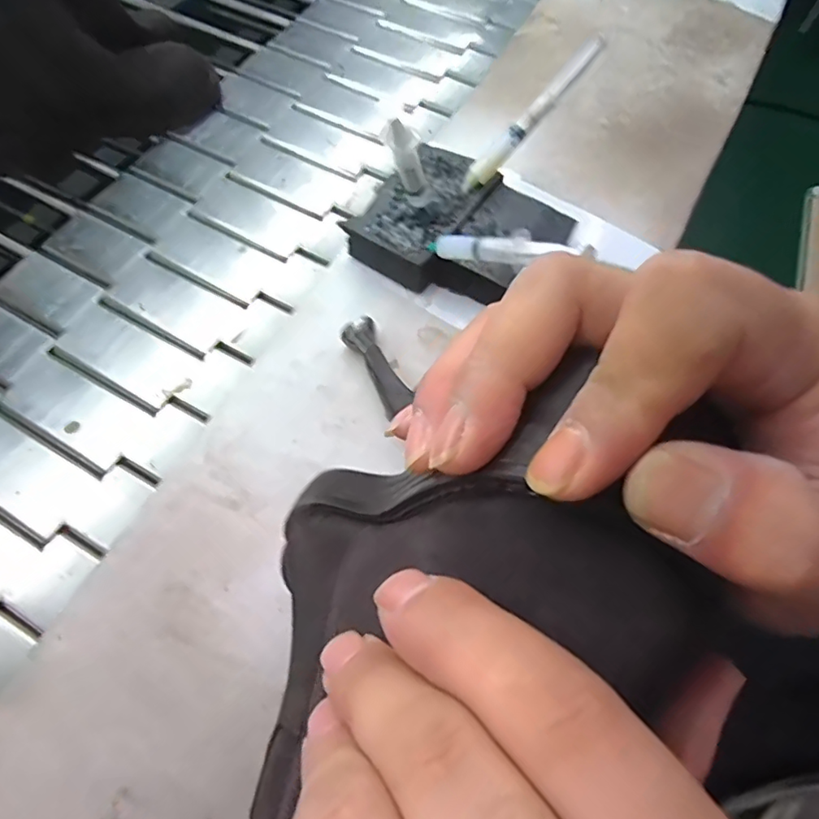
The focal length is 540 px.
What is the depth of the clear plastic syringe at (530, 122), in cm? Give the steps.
Opposite edges: (603, 39), (463, 191)
Physical span ≈ 16.5 cm
Span in the image = √((603 − 463)² + (191 − 39)²) = 207 px
Depth = focal length × physical span ÷ span in the image = 540 × 16.5 ÷ 207 = 43.0 cm
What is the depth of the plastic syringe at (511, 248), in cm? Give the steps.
Opposite edges: (429, 248), (593, 253)
Physical span ≈ 11.2 cm
Span in the image = √((593 − 429)² + (253 − 248)²) = 164 px
Depth = focal length × physical span ÷ span in the image = 540 × 11.2 ÷ 164 = 36.9 cm
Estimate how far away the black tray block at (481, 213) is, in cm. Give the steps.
Opposite edges: (341, 225), (575, 222)
Physical span ≈ 19.9 cm
Span in the image = √((575 − 341)² + (225 − 222)²) = 234 px
Depth = focal length × physical span ÷ span in the image = 540 × 19.9 ÷ 234 = 45.9 cm
